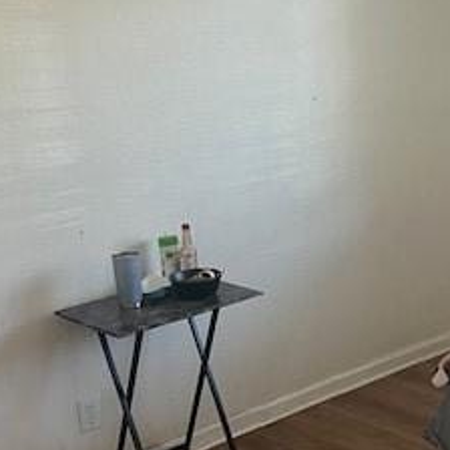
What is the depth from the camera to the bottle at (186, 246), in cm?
318.0
